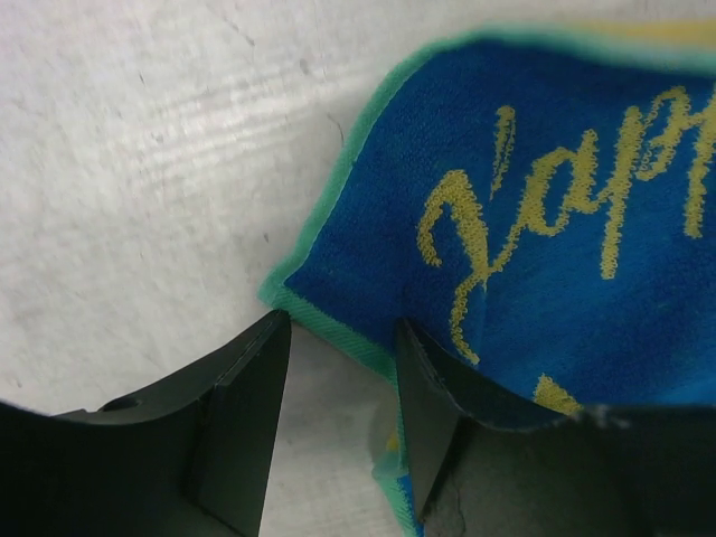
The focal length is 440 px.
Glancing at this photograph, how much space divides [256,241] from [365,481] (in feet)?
0.343

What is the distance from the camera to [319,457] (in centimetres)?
17.0

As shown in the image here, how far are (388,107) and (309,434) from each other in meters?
0.119

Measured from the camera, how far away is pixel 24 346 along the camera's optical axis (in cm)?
15.2

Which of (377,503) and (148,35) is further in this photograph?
(377,503)

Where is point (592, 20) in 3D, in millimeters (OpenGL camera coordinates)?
(69, 74, -127)

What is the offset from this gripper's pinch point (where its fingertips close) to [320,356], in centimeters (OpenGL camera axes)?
(-0.8, -1.2, -0.7)

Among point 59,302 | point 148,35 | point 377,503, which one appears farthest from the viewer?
point 377,503

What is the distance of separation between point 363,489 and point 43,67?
0.180 meters

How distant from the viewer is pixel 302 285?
5.66 inches

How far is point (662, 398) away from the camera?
5.80 inches

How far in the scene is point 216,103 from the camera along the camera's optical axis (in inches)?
5.14

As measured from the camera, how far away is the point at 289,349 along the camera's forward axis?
6.00 inches

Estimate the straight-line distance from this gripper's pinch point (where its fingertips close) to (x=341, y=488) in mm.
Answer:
73

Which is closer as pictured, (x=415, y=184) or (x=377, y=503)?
(x=415, y=184)

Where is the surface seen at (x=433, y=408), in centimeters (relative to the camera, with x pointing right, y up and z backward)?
(1.5, -2.6, -8.3)

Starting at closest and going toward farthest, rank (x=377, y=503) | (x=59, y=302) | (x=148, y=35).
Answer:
1. (x=148, y=35)
2. (x=59, y=302)
3. (x=377, y=503)

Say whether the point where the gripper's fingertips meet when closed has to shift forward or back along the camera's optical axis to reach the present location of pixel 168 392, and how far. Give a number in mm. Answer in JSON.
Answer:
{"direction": "back", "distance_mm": 69}

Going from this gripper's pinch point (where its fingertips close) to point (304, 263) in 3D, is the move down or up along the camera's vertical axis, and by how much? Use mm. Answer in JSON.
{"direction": "up", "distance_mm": 20}

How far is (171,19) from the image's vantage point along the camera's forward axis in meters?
0.124

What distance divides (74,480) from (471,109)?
124 mm

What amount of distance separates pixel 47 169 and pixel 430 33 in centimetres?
12.3

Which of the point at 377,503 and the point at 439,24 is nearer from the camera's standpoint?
the point at 439,24

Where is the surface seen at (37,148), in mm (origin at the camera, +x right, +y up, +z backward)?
(-97, 38, -133)

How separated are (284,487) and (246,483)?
81mm

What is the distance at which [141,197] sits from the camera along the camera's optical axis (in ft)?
0.453

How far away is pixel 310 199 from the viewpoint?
140 millimetres
